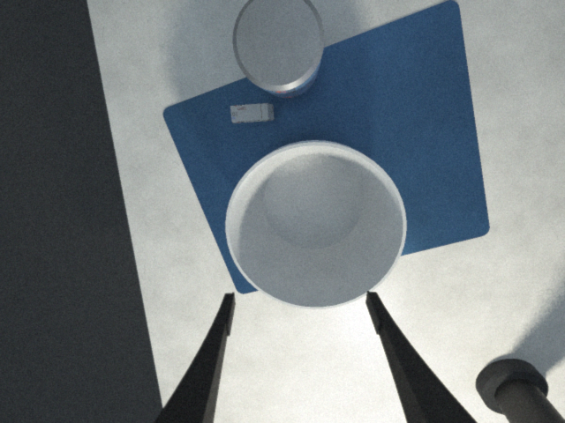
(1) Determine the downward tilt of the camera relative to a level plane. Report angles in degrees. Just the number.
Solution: 71
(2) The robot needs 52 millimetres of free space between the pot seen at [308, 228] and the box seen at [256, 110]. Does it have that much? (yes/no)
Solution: No
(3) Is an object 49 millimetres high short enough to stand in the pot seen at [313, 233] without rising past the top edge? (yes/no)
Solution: Yes
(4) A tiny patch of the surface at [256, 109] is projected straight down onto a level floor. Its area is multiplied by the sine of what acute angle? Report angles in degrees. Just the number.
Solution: 89
